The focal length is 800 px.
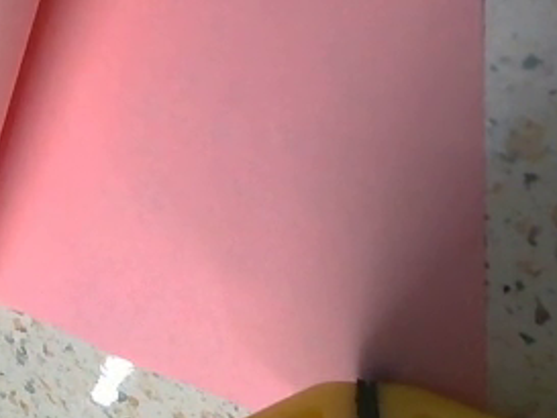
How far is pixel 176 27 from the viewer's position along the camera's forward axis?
3.48 inches

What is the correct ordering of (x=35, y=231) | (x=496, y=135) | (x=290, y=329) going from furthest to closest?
(x=35, y=231)
(x=290, y=329)
(x=496, y=135)

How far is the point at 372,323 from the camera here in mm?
90

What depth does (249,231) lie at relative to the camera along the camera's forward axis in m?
0.096

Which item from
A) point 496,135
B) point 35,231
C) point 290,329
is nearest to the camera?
point 496,135

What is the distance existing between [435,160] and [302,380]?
0.129 feet

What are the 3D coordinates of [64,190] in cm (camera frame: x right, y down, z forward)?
(-3.0, -0.3, 11.5)

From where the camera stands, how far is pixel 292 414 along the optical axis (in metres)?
0.084

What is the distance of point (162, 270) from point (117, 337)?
2.0 centimetres

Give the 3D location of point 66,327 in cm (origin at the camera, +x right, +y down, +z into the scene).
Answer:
(-3.3, 1.8, 13.2)

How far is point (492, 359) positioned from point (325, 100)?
32mm

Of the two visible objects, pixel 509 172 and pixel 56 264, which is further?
pixel 56 264

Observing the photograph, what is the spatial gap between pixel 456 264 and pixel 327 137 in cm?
1.8

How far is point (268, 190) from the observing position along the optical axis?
3.59 inches

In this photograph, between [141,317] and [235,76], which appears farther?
[141,317]

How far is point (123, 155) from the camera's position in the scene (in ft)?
0.340

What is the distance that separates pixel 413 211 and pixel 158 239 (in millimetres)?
40

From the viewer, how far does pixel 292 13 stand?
0.078 metres

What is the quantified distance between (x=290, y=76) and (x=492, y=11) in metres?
0.024

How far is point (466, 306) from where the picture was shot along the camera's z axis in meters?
0.081

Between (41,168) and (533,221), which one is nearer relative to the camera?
(533,221)

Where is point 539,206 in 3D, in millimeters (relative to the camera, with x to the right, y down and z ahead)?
(24, 0, 71)

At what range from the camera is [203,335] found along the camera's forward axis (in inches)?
4.37
